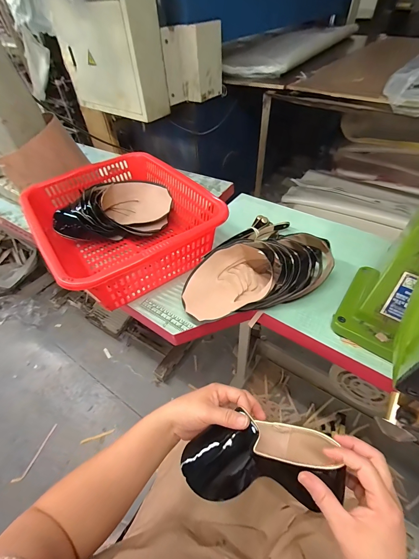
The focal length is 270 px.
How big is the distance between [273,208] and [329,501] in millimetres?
645

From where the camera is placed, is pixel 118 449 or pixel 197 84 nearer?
pixel 118 449

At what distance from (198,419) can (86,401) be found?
0.956 metres

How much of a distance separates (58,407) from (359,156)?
7.026 ft

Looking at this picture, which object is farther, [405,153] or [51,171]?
[405,153]

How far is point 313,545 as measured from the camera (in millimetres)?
454

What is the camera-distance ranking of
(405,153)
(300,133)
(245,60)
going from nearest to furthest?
1. (245,60)
2. (405,153)
3. (300,133)

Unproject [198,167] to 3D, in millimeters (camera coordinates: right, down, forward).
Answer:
(-57, -604, 1431)

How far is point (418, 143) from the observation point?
1532 mm

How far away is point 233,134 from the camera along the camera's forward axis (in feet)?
4.558

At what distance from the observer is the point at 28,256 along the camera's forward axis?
1.245 m

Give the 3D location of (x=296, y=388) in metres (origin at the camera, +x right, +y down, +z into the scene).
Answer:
(0.357, 0.445, 1.089)

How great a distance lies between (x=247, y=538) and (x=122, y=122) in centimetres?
174.2

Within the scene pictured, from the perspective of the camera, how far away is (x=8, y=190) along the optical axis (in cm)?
80.4

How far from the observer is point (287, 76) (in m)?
1.157

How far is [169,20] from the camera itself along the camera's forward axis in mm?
960

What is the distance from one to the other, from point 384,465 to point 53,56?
8.556 feet

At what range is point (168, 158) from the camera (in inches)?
57.57

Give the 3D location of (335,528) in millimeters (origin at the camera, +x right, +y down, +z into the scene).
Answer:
(125, 246, 263)

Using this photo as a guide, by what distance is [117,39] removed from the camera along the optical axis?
3.122 feet

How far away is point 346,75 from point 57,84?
6.406 feet

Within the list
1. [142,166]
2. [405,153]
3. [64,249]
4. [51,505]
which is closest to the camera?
[51,505]

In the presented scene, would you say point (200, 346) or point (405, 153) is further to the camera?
point (405, 153)
